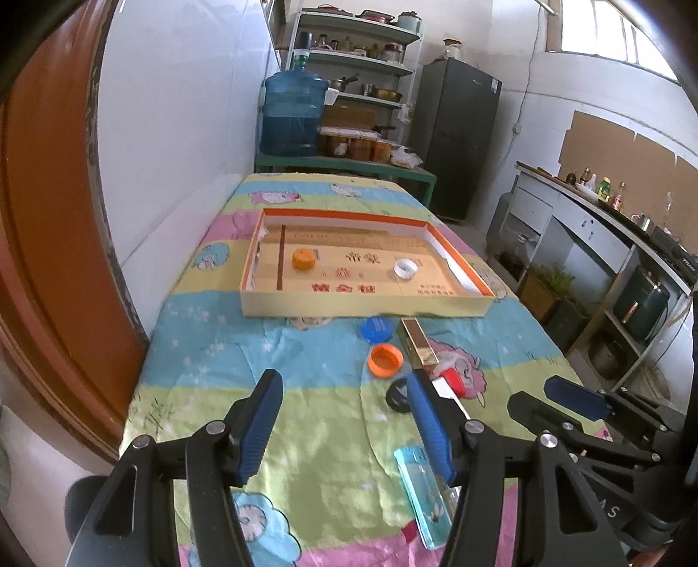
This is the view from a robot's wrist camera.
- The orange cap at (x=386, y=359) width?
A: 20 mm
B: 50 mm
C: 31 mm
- C
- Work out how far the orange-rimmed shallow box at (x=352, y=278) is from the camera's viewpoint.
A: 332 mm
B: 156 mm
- A
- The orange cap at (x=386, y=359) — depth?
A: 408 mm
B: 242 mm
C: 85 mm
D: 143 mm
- B
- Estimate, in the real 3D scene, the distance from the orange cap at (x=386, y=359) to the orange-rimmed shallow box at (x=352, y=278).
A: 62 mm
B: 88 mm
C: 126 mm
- C
